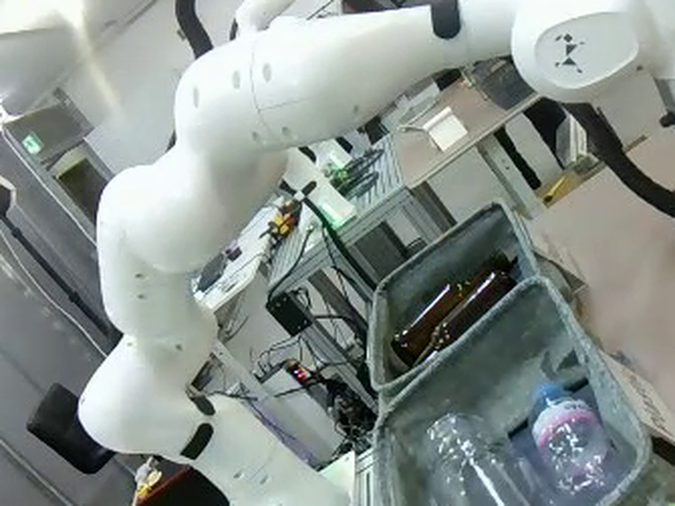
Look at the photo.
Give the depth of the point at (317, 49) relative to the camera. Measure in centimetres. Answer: 54.4 cm
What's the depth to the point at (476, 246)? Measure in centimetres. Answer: 95.0 cm
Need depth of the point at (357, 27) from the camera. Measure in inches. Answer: 21.4 in
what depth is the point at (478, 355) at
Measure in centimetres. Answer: 65.0 cm
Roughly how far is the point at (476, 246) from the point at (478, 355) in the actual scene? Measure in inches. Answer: 12.7 in
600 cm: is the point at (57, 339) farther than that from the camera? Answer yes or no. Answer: No
